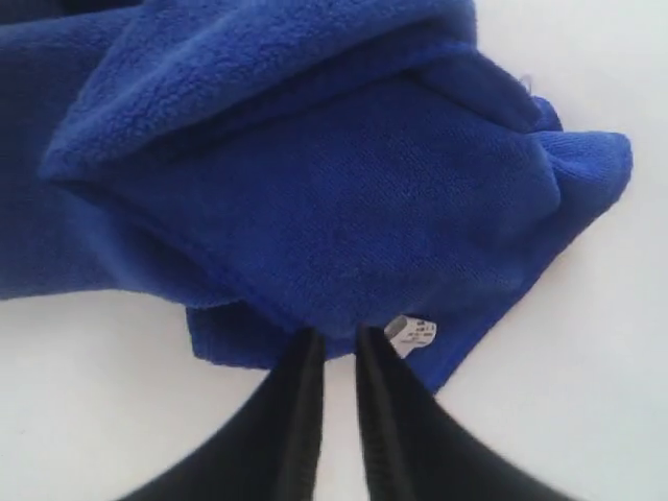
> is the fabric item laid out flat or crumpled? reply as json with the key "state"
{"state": "crumpled"}
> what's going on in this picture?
a crumpled, folded piece of blue fabric with a small pale tag lies on a white surface, with two dark gripper fingers reaching in from the bottom edge.
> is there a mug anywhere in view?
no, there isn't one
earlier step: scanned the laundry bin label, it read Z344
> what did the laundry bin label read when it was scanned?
Z344
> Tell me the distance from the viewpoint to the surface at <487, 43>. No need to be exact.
9 inches
